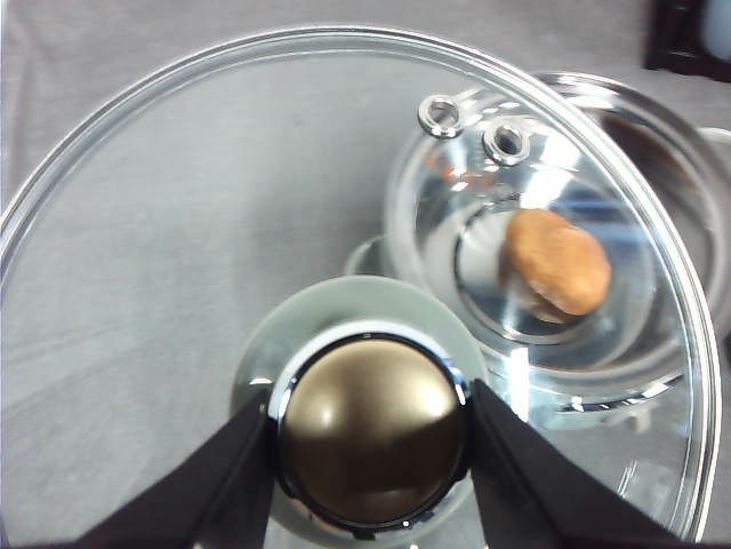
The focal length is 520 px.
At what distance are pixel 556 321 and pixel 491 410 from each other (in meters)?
0.337

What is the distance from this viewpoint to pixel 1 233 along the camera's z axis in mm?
151

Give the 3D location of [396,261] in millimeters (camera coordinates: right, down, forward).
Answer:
(11, -8, 348)

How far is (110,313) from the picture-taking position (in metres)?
0.506

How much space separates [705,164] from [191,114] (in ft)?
1.653

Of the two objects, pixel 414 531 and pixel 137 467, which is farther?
pixel 137 467

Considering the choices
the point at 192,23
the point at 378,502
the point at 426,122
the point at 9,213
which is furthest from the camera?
the point at 192,23

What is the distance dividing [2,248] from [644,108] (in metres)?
0.380

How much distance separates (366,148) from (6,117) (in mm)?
428

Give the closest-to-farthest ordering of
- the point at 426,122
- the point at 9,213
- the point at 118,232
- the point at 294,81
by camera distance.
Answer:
1. the point at 9,213
2. the point at 426,122
3. the point at 118,232
4. the point at 294,81

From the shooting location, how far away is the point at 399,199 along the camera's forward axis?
36.7 centimetres

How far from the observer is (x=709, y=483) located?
0.167 m

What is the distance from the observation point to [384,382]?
0.346ft

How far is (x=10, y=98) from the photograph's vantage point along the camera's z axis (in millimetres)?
617

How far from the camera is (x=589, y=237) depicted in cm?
37.6

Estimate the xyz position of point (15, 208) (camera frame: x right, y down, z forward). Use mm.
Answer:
(-106, -19, 152)

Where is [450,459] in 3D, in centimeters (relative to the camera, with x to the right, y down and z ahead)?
(1.4, 3.7, 10.3)

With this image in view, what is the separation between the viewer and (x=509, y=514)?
85 millimetres

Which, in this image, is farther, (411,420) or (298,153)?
(298,153)

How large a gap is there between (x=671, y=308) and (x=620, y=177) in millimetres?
48

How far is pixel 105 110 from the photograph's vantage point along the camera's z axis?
156mm

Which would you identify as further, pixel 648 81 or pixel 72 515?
pixel 648 81

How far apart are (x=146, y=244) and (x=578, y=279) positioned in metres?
0.413
